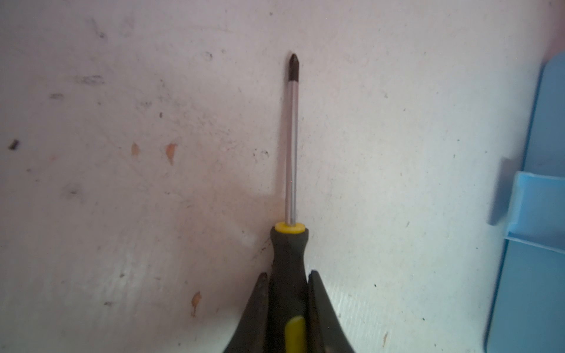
Who's closer to the camera, pixel (380, 234) or pixel (197, 309)?
=> Pixel (197, 309).
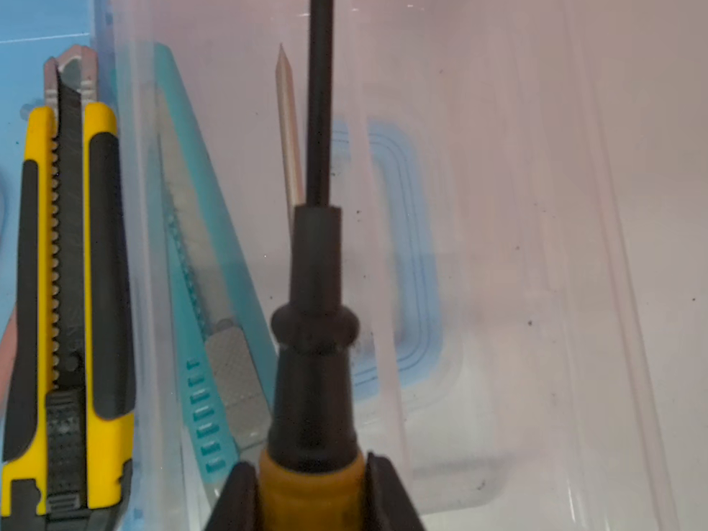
Who's closer to the camera, pixel (529, 274) or pixel (270, 507)?
=> Pixel (270, 507).
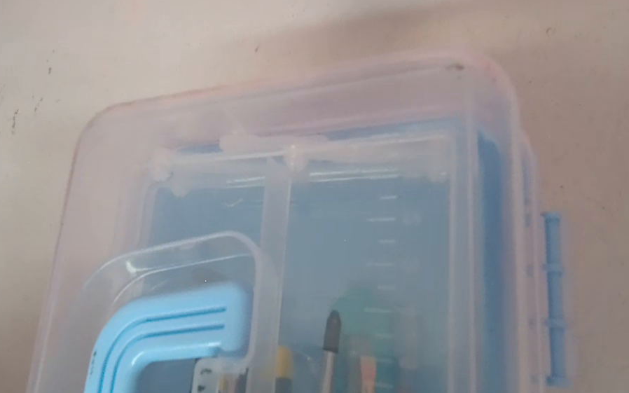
Who's closer to the camera, pixel (90, 19) or pixel (255, 17)?
=> Pixel (255, 17).
